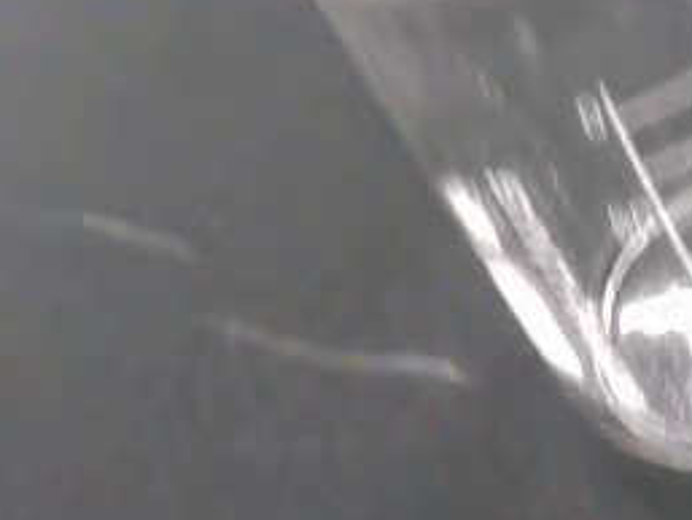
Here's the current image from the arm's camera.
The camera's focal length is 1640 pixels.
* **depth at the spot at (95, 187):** 362 mm
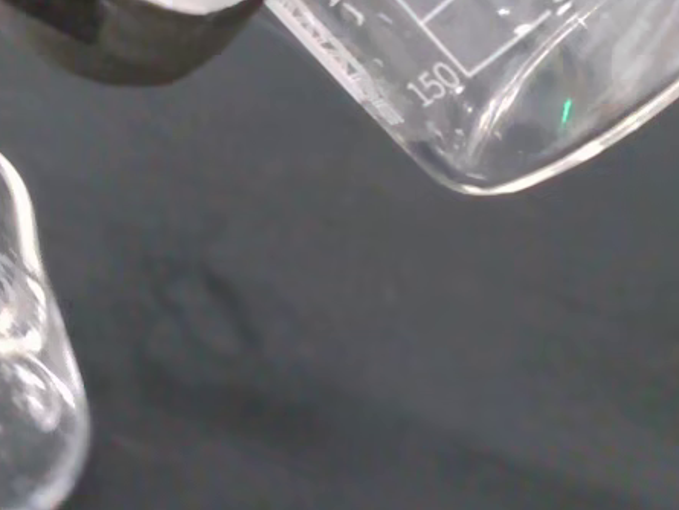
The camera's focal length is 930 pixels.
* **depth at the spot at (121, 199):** 354 mm
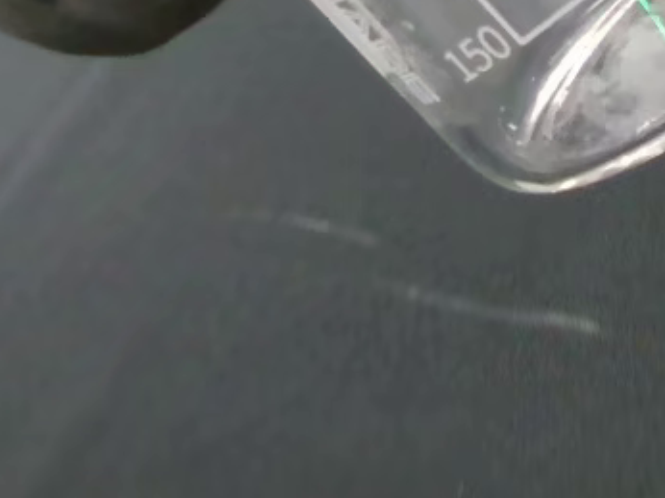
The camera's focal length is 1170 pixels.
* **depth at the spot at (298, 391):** 298 mm
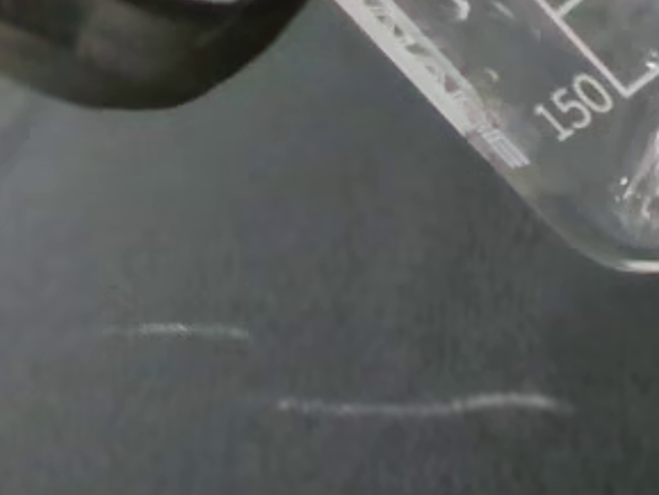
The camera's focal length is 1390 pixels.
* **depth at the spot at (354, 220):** 246 mm
